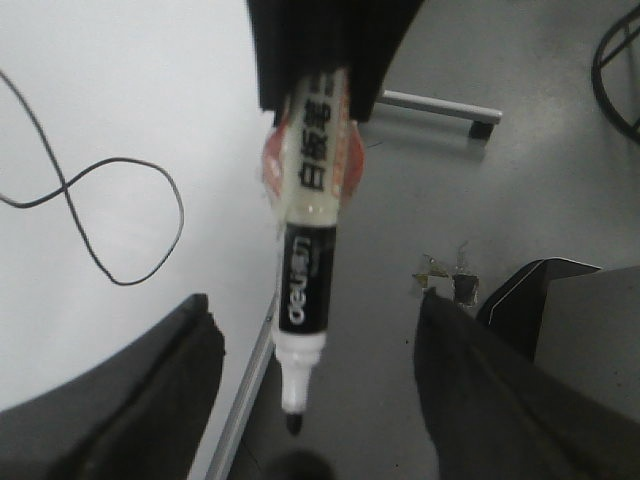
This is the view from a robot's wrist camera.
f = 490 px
Measure how far the surface at (x=458, y=292) and the surface at (x=97, y=122) are from each other. I need it in cm. Digits only.
90.4
How much distance separates the camera from the surface at (x=178, y=337) in cm? Digits only.
9.5
Where in the image do you see the marker, and how far from the camera (in cm)? Answer null if you can't see it.
(x=310, y=251), 12.4 centimetres
Give a pixel on a metal frame bar, and its distance along the optical axis in cm. Answer null if you can't see it.
(x=440, y=108), 125.3 centimetres
